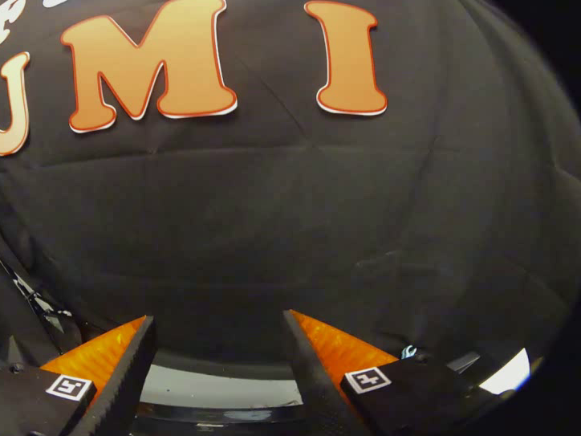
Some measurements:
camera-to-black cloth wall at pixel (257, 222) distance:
56.5 cm
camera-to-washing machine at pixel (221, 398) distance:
95.8 cm
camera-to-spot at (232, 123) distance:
45.5 cm
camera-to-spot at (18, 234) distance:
49.2 cm
